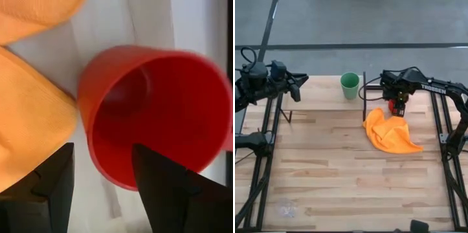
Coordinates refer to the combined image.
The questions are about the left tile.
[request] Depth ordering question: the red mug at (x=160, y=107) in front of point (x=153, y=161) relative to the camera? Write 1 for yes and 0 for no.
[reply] 0
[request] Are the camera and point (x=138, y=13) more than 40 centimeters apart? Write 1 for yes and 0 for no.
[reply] 0
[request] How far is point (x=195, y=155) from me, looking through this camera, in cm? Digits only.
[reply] 14.8
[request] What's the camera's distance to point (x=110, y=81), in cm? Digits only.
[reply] 11.1
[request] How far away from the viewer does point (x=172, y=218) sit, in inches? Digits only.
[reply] 2.9
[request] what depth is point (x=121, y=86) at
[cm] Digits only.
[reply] 19.4
